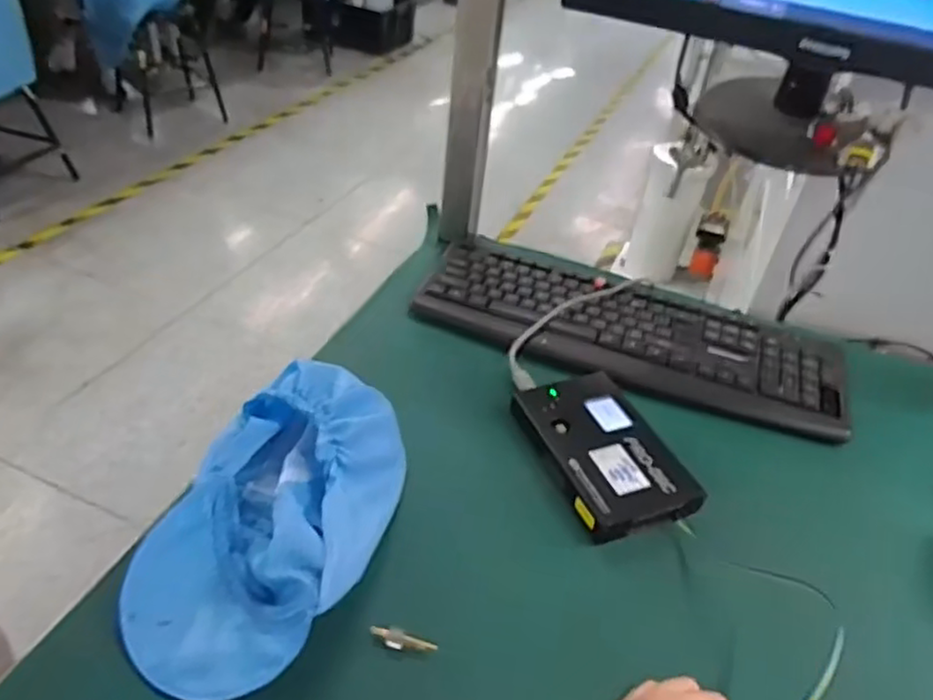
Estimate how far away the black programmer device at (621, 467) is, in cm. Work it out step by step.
Endpoints: (561, 380), (654, 523)
Actual span ≈ 14.7 cm
Apparent span = √((654 − 561)² + (523 − 380)²) = 171 px
Focal length ≈ 690 px
Depth = focal length × actual span / apparent span = 690 × 14.7 / 171 = 59.3 cm
